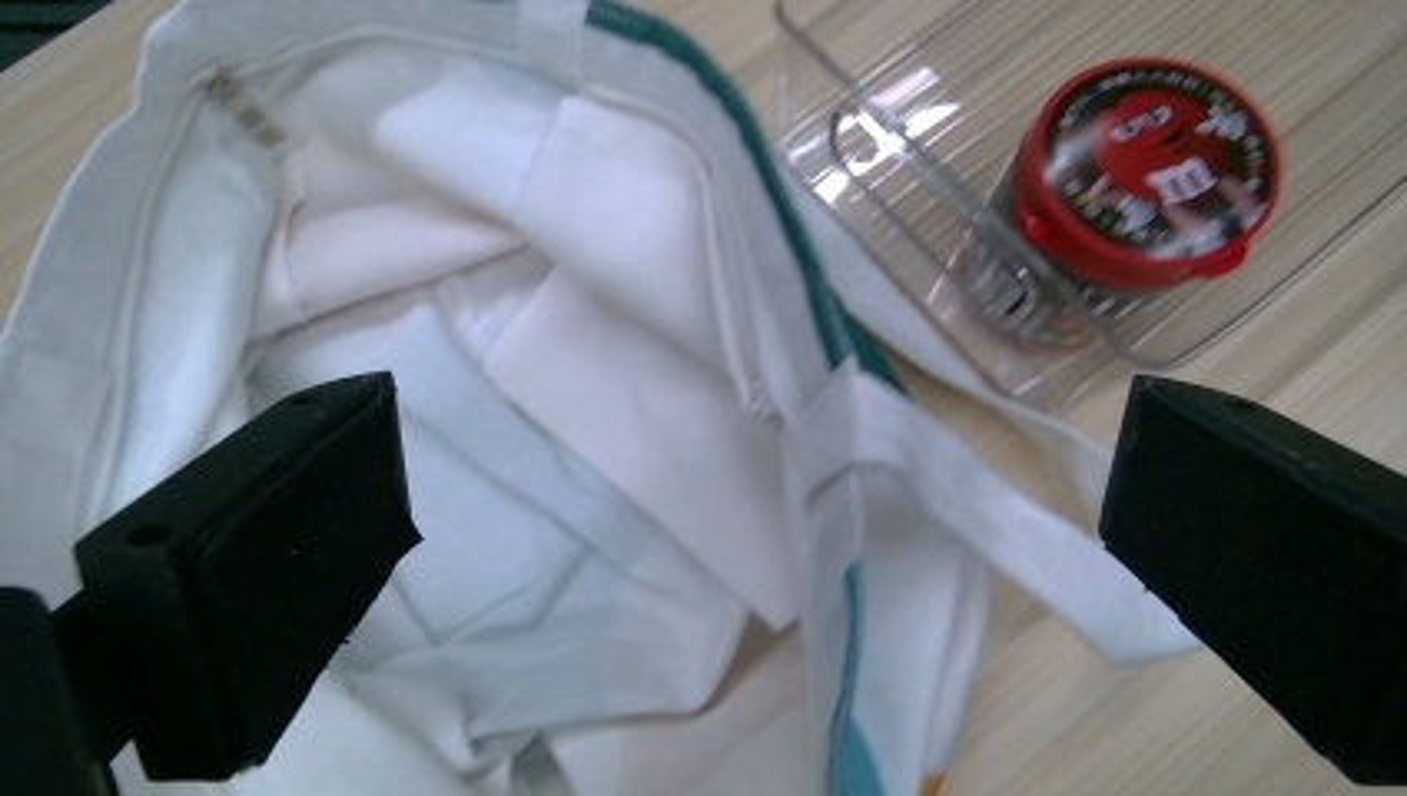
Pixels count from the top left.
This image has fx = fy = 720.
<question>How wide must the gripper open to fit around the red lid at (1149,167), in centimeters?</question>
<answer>Around 6.6 cm.</answer>
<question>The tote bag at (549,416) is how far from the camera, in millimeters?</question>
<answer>Around 265 mm.</answer>
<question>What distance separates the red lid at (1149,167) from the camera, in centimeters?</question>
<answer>Around 19.0 cm.</answer>
